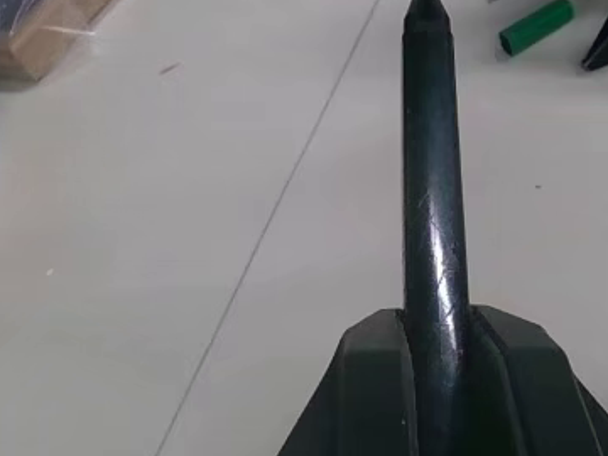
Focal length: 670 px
> Find which of the cap at (537, 27) and the marker at (433, 159) lies farther from the camera.
The cap, I'd say.
> Kindly provide the distance between the point at (282, 174) and the cap at (537, 27). In centimeters, please.
They're about 12.3 cm apart.
> Are the camera and the point at (355, 401) more than 4.1 cm apart? Return a boolean.
True
> Has the point at (456, 446) got more than 10 cm of space between it and the camera? Return a boolean.
False
> what depth is the point at (475, 392) at
In centimeters, please.
Approximately 8.1 cm.
